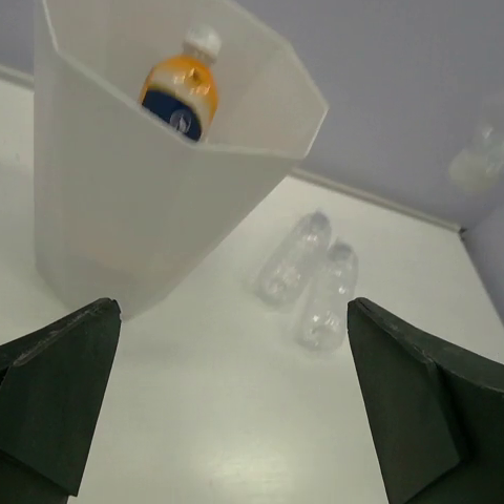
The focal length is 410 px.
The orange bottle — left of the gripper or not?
Yep
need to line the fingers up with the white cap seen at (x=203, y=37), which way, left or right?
left
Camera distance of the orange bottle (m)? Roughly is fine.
Roughly 0.32 m.
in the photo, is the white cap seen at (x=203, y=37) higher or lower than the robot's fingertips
In the photo, the white cap seen at (x=203, y=37) appears higher than the robot's fingertips.
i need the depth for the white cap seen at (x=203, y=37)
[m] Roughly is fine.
It's roughly 0.34 m from the lens.
